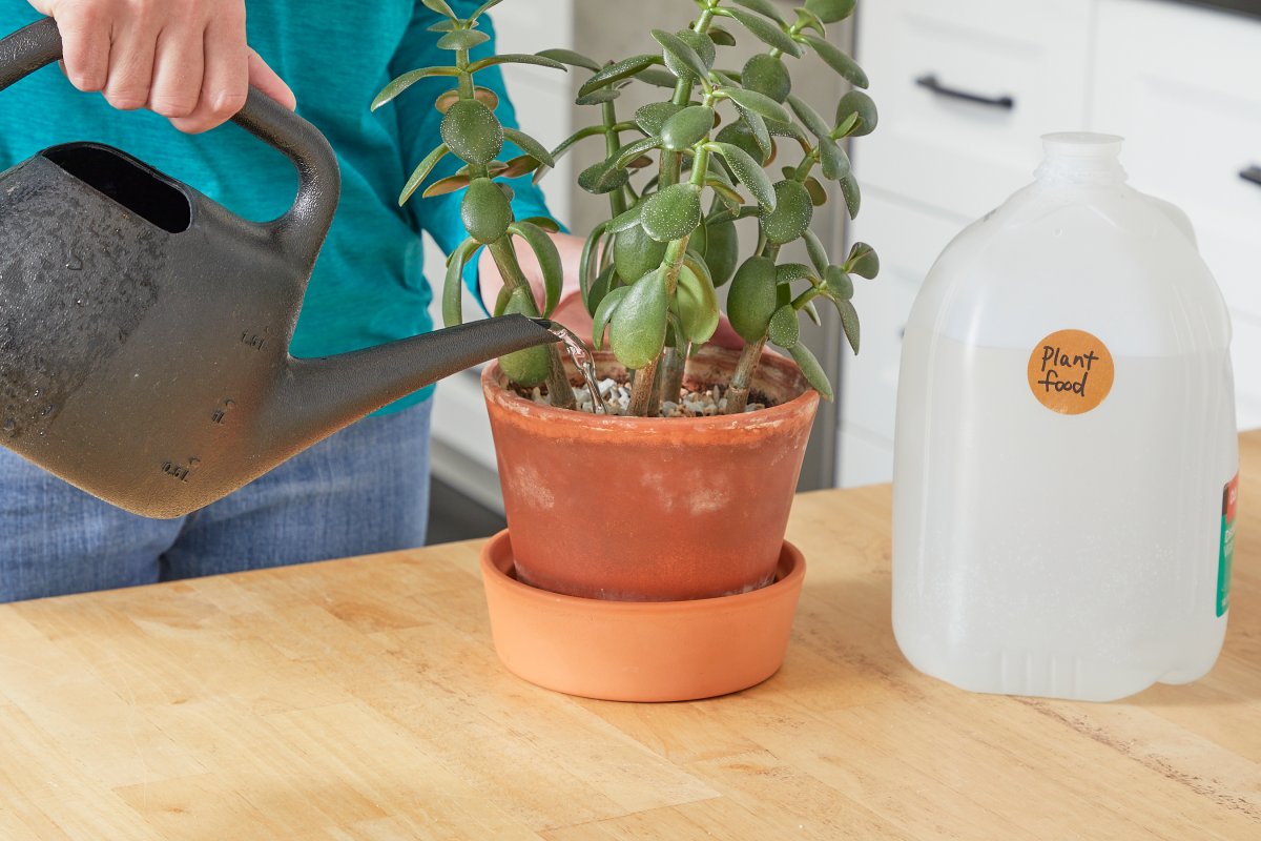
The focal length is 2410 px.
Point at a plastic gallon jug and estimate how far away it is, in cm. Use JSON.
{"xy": [1067, 444], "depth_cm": 109.2}
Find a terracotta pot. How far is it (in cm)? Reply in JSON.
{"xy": [650, 487], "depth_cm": 110.1}
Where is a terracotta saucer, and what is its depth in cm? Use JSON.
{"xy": [641, 634], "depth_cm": 111.8}
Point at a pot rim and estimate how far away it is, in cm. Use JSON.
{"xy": [656, 424], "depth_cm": 108.8}
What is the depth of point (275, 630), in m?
1.205
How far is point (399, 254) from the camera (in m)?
1.502
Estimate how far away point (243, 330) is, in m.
1.004
